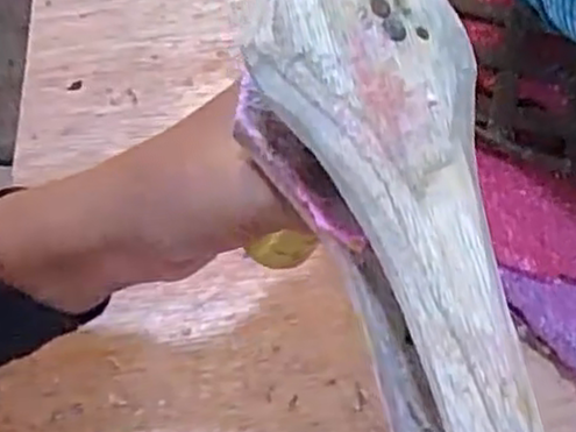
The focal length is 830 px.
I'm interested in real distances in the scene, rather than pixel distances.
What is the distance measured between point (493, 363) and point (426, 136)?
2.45 inches

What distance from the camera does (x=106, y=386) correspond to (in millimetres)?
428

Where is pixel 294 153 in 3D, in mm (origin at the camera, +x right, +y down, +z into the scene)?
(3, -20, 265)

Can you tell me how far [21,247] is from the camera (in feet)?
1.011

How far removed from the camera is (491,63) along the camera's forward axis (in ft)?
1.596

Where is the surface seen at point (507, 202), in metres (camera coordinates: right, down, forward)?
(0.122, -0.008, 0.447)

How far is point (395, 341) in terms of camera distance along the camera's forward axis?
244mm

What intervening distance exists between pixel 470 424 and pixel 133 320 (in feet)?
0.896

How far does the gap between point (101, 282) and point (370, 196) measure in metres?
0.139

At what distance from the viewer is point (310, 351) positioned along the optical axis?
16.91 inches

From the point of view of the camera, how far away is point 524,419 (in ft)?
0.646

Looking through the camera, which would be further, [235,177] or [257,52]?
[235,177]

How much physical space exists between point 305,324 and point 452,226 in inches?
9.15

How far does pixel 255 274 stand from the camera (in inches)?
17.90

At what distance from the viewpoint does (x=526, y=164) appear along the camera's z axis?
458 mm

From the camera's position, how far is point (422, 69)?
0.753 ft

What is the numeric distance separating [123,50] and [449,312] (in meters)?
0.370

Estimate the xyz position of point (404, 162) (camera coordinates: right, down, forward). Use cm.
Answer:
(3.1, -1.4, 21.9)

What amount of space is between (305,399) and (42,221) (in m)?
0.174
